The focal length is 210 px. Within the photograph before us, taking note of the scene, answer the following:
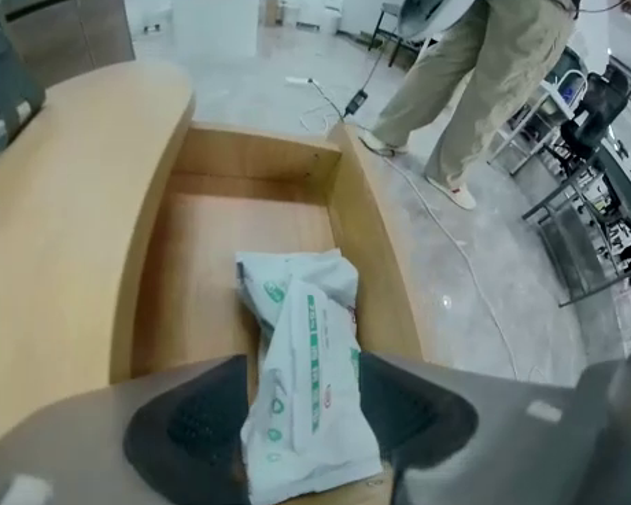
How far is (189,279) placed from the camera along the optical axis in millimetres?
164

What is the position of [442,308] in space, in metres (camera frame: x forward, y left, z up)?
(0.623, -0.422, -0.183)

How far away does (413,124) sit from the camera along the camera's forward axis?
80.1 cm

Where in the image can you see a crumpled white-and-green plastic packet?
[301, 360]

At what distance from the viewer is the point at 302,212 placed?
0.791 ft

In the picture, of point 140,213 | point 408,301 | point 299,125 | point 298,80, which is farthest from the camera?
point 298,80

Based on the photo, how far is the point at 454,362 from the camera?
542mm

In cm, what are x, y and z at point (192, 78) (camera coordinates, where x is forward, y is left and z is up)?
(100.1, 80.0, 117.5)

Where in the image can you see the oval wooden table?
[25,258]

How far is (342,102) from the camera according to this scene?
1.148m

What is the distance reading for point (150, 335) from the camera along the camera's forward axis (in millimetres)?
131

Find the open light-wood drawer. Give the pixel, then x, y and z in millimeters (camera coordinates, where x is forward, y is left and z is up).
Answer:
[376,244], at (183, -55, 7)

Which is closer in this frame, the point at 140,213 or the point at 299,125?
the point at 140,213

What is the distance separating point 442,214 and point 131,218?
1.018 m

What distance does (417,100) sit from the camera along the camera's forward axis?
702mm

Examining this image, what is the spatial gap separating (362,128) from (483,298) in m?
0.999

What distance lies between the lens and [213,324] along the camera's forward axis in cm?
15.6

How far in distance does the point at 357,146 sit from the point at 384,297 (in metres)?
0.165

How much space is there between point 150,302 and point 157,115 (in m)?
0.150

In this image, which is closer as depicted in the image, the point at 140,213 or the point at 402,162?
the point at 140,213
